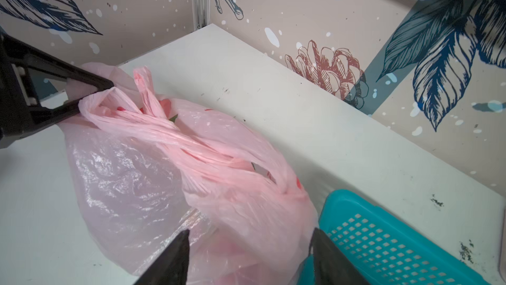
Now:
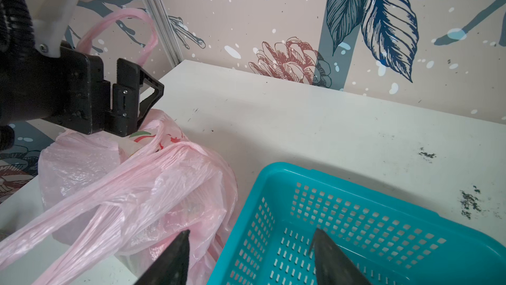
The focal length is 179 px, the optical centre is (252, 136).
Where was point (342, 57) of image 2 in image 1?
[384, 87]
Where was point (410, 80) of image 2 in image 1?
[435, 129]
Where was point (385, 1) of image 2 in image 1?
[451, 52]
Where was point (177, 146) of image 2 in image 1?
moved
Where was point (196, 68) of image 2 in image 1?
[226, 40]
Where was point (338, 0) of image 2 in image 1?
[409, 32]
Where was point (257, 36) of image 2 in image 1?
[307, 33]
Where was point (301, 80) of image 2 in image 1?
[334, 92]
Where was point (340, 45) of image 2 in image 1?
[388, 75]
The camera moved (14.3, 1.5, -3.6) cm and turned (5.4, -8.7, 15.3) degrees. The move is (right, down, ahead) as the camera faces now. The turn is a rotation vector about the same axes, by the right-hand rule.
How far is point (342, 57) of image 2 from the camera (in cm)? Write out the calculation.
In image 1: (384, 87)
Lens distortion: small, but non-square pixels can throw off triangulation
Estimated depth ≈ 46.4 cm
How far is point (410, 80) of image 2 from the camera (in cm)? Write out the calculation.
In image 1: (435, 129)
Lens distortion: small
Corrected for the turn = (435, 129) rotated by (-5.4, 8.7, -15.3) degrees = (490, 85)
Shift in x = 490 - 410 = 80 px
Pixels from centre = 490 - 252 = 238 px
Depth = (focal length · move right - pixels from centre · move ahead) / shift = (179 · 14.3 - 238 · (-3.6)) / 80 = (2559.7 - (-856.8)) / 80 = 3416.5 / 80 = 42.7 cm
